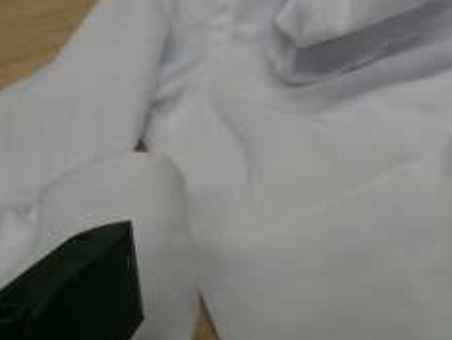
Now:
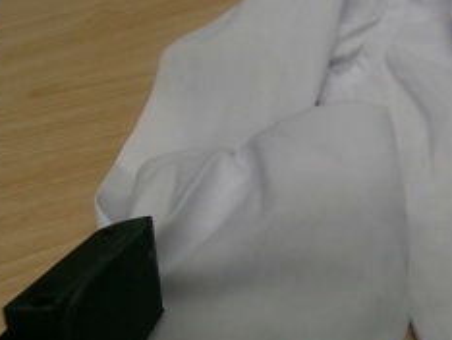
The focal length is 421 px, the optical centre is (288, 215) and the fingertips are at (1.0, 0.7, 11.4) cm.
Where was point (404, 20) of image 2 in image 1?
[226, 57]
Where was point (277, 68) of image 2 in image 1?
[93, 116]
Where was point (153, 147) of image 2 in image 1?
out of view
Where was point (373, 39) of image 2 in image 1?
[196, 78]
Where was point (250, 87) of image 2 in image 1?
[67, 138]
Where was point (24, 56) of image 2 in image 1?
out of view
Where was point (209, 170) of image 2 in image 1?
out of view
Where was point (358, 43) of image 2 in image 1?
[180, 83]
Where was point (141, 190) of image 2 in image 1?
out of view
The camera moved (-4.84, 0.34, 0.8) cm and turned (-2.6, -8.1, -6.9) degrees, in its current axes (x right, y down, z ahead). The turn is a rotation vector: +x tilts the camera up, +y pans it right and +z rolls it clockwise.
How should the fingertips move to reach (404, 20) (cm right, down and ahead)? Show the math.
Match in image 1: (226, 57)
Lens distortion: small
Corrected for the turn = (226, 57) rotated by (2.6, 8.1, 6.9) degrees = (306, 33)
Parallax in x = 306 - 404 = -98 px
Pixels from centre = 306 - 288 = 18 px
Depth = (focal length * move right - pixels from centre * move ahead) / parallax = (421 * (-4.84) - 18 * 0.8) / (-98) = (-2037.64 - 14.4) / (-98) = -2052.04 / (-98) = 20.9 cm
Right of the camera = (x - centre x) * depth / focal length = (404 - 288) * 20.9 / 421 = 5.8 cm
Down from the camera = (y - centre y) * depth / focal length = (20 - 215) * 20.9 / 421 = -9.7 cm
From the fingertips = (right, down, depth) - fingertips = (5.8, -9.7, 20.9) - (1.0, 0.7, 11.4) = (4.8, -10.4, 9.5) cm
If I closed now, would that point be between the fingertips? no
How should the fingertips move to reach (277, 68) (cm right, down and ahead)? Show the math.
Match in image 1: (93, 116)
Lens distortion: small
Corrected for the turn = (93, 116) rotated by (2.6, 8.1, 6.9) degrees = (173, 83)
Parallax in x = 173 - 277 = -104 px
Pixels from centre = 173 - 288 = -115 px
Depth = (focal length * move right - pixels from centre * move ahead) / parallax = (421 * (-4.84) - (-115) * 0.8) / (-104) = (-2037.64 - (-92)) / (-104) = -1945.64 / (-104) = 18.7 cm
Right of the camera = (x - centre x) * depth / focal length = (277 - 288) * 18.7 / 421 = -0.5 cm
Down from the camera = (y - centre y) * depth / focal length = (68 - 215) * 18.7 / 421 = -6.5 cm
From the fingertips = (right, down, depth) - fingertips = (-0.5, -6.5, 18.7) - (1.0, 0.7, 11.4) = (-1.5, -7.2, 7.3) cm
If I closed now, would that point be between the fingertips? no
